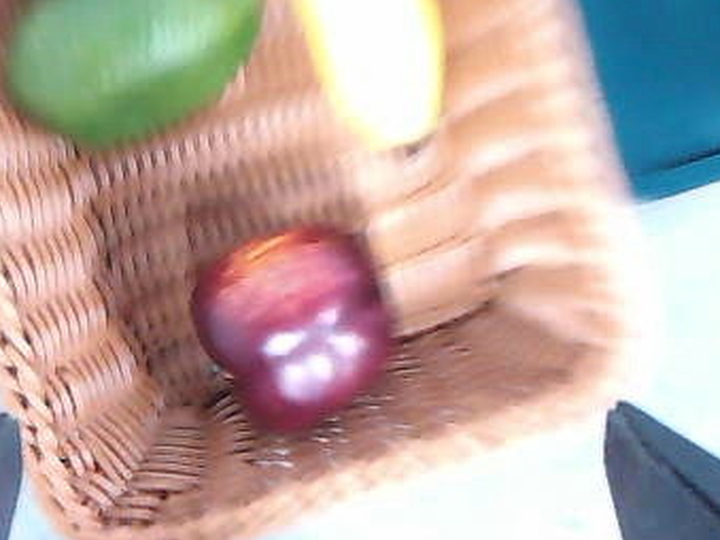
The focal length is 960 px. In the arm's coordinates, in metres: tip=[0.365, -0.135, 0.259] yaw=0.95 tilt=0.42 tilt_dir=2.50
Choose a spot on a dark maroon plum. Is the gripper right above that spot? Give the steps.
Dark maroon plum: at (289, 313)
Spot straight below the gripper: (316, 332)
Offset right in the image ~ -0.008 m
Offset up in the image ~ 0.006 m
Image right, in the arm's axes = (cos(yaw), sin(yaw)) = (cos(0.95), sin(0.95)) = (0.582, 0.813)
Image up, in the arm's axes = (-sin(yaw), cos(yaw)) = (-0.813, 0.582)
Move = offset right * image right + offset up * image up = -0.008 * (0.582, 0.813) + 0.006 * (-0.813, 0.582) = (-0.010, -0.003) m
Target = tip + move = (0.365, -0.135) + (-0.010, -0.003) = (0.355, -0.138) m
Distance to move = sqrt((-0.010)**2 + (-0.003)**2) = 0.010 m
Lined up (within 0.02 m)? 0.010 < 0.02, so yes
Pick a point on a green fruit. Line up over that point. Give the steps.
Green fruit: at (134, 41)
Spot straight below the gripper: (316, 332)
Offset right in the image ~ -0.055 m
Offset up in the image ~ 0.089 m
Image right, in the arm's axes = (cos(yaw), sin(yaw)) = (cos(0.95), sin(0.95)) = (0.582, 0.813)
Image up, in the arm's axes = (-sin(yaw), cos(yaw)) = (-0.813, 0.582)
Move = offset right * image right + offset up * image up = -0.055 * (0.582, 0.813) + 0.089 * (-0.813, 0.582) = (-0.104, 0.007) m
Target = tip + move = (0.365, -0.135) + (-0.104, 0.007) = (0.261, -0.128) m
Distance to move = sqrt((-0.104)**2 + 0.007**2) = 0.104 m
Lined up before moving (within 0.02 m)? 0.104 >= 0.02, so no
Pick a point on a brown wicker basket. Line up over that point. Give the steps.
Brown wicker basket: at (487, 224)
Spot straight below the gripper: (316, 332)
Offset right in the image ~ 0.060 m
Offset up in the image ~ 0.034 m
Image right, in the arm's axes = (cos(yaw), sin(yaw)) = (cos(0.95), sin(0.95)) = (0.582, 0.813)
Image up, in the arm's axes = (-sin(yaw), cos(yaw)) = (-0.813, 0.582)
Move = offset right * image right + offset up * image up = 0.060 * (0.582, 0.813) + 0.034 * (-0.813, 0.582) = (0.007, 0.069) m
Target = tip + move = (0.365, -0.135) + (0.007, 0.069) = (0.372, -0.066) m
Distance to move = sqrt(0.007**2 + 0.069**2) = 0.069 m
Lined up before moving (within 0.02 m)? 0.069 >= 0.02, so no
